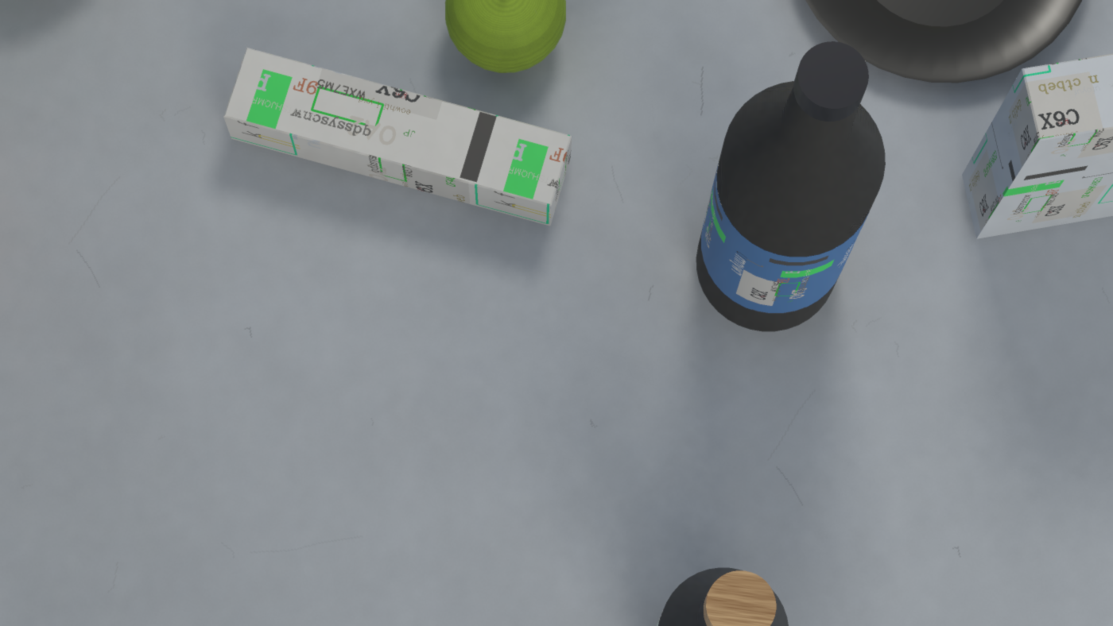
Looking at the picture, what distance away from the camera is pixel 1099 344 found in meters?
1.34

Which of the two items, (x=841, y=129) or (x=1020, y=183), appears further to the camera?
(x=1020, y=183)

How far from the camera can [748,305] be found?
1299mm

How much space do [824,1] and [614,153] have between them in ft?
0.47

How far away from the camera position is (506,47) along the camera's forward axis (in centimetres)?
132.9

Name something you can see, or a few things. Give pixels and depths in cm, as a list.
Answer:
- bottle [791,193]: 114.1 cm

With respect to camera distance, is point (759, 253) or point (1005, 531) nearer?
point (759, 253)

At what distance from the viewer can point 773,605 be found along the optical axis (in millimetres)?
1076

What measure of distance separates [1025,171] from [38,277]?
1.707 ft

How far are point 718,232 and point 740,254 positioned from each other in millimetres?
18

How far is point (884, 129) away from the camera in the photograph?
1.37 metres

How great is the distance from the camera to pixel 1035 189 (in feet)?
4.19

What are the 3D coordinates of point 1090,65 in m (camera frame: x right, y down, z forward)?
(0.254, -0.118, 1.200)

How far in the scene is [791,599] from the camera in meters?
1.31

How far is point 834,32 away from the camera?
4.492 ft

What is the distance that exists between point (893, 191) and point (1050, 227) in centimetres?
8.7

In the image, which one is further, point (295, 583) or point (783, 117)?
point (295, 583)

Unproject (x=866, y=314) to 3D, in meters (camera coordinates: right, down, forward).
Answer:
(0.165, 0.001, 1.346)
